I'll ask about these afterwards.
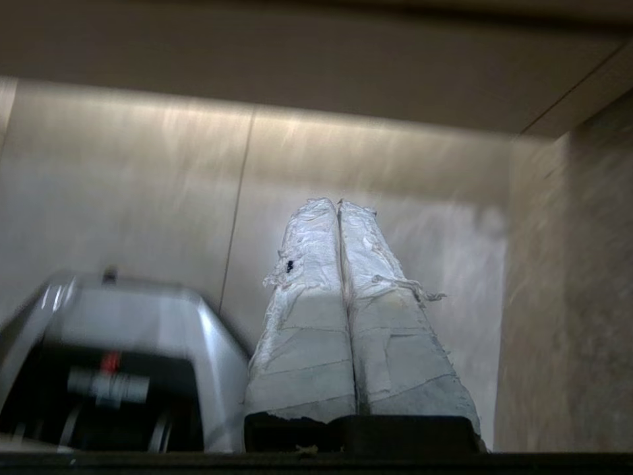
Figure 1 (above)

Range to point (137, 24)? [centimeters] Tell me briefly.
About 49.1 cm from the camera.

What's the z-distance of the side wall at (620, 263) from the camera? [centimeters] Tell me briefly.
About 52.2 cm from the camera.

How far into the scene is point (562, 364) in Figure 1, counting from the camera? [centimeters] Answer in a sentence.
It's about 62.3 cm away.

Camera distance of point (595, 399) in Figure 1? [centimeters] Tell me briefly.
54.3 cm, roughly.

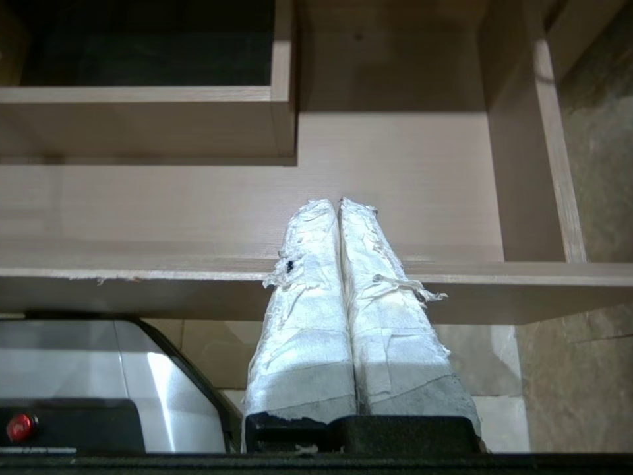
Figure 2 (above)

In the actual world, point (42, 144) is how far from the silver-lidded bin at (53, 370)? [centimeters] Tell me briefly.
26.6 cm or so.

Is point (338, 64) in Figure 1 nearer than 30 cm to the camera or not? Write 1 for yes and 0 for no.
0

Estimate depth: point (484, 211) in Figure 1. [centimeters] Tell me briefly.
About 89.4 cm.

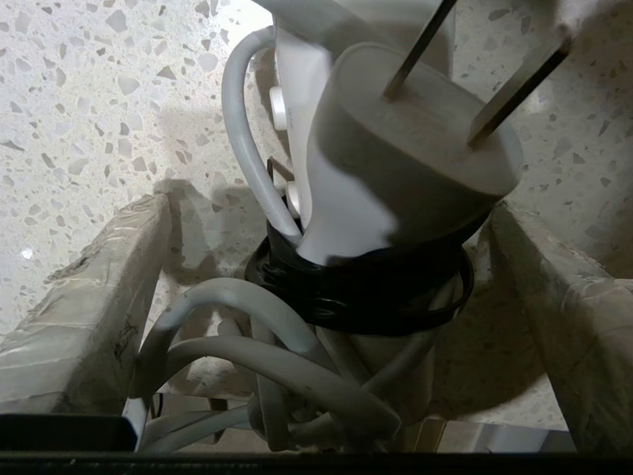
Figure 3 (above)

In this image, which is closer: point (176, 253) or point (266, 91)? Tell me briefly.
Closer: point (266, 91)

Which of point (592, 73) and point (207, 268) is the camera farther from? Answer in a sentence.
Point (207, 268), it's more distant.

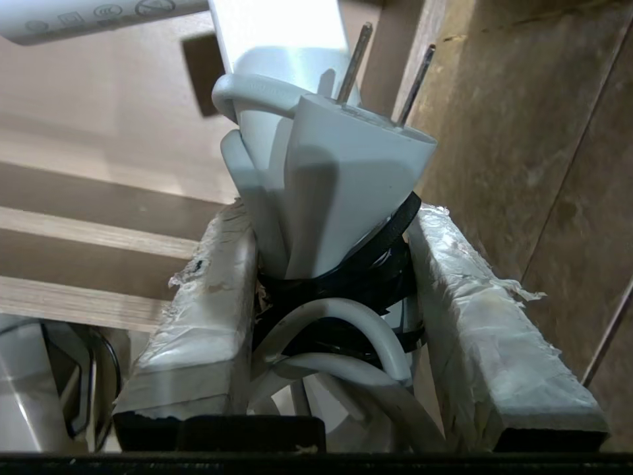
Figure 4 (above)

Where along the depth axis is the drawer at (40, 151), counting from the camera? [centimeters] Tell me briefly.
Depth: 40.6 cm.

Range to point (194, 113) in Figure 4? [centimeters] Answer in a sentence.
The camera is 41.6 cm from point (194, 113) in Figure 4.

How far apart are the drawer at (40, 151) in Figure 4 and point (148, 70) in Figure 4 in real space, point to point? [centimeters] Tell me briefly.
Roughly 13.7 cm in a straight line.

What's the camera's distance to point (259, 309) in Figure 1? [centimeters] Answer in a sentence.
Point (259, 309) in Figure 1 sits about 86.4 cm away.

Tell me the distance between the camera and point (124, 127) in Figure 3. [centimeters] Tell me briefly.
About 12.1 cm from the camera.

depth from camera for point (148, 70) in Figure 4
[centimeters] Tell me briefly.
39.7 cm or so.

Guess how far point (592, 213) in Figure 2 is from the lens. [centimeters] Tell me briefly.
52.6 cm or so.

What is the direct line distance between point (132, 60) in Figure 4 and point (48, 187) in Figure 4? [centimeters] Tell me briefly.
Best guess: 14.3 cm.

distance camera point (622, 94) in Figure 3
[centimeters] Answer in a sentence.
The camera is 11.6 cm from point (622, 94) in Figure 3.

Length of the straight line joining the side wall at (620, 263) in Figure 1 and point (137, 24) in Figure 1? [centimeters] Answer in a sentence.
It's about 65.1 cm.

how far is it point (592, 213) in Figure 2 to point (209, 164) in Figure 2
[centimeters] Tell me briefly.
approx 47.5 cm

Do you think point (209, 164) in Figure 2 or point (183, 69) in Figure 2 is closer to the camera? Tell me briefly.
Going with point (209, 164) in Figure 2.

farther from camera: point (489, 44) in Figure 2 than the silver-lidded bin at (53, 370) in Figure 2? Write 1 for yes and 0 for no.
1

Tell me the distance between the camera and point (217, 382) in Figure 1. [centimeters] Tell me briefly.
60.5 cm or so.

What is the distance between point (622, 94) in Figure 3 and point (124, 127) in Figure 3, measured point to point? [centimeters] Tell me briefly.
roughly 13.9 cm

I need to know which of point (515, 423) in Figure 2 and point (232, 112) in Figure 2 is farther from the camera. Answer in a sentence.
It's point (515, 423) in Figure 2.

